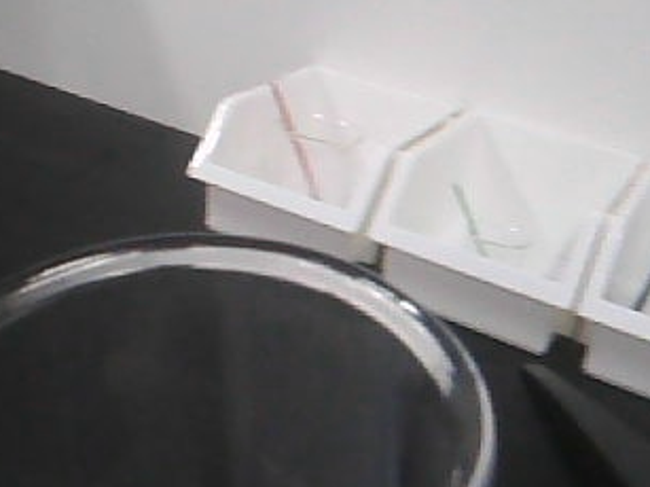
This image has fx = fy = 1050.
[request] Let me know the depth of the point at x=236, y=435. A rough figure will do. Don't use digits.
[reply] One hundred twenty millimetres.
[request] Of the point at x=117, y=178 and the point at x=134, y=3, which has the smaller depth?
[reply] The point at x=117, y=178.
[request] Camera distance of the point at x=181, y=246? A rough figure will do. Don't use digits.
[reply] One hundred thirty-four millimetres.
[request] Tell me if the point at x=282, y=301 is nearer to the camera than 200 millimetres. Write 1 for yes and 0 for no.
[reply] 1
[request] Camera distance of the point at x=189, y=337? A rough figure will do. Don't use digits.
[reply] One hundred twenty-four millimetres.
[request] What distance is the point at x=547, y=327 from the camera at? A rough figure will do. Don't use digits.
[reply] Seven hundred ninety-two millimetres.
